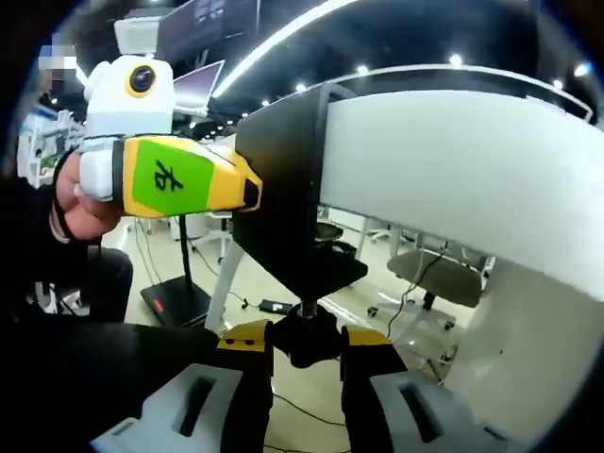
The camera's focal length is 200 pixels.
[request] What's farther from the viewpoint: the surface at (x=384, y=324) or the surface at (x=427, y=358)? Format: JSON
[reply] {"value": "surface at (x=384, y=324)"}
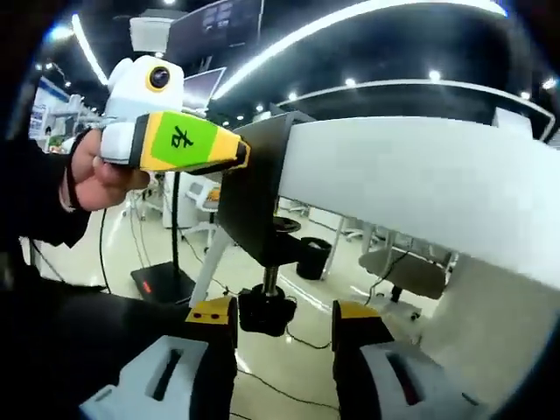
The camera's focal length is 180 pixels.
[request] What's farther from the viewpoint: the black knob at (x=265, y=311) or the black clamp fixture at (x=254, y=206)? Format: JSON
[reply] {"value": "black knob"}
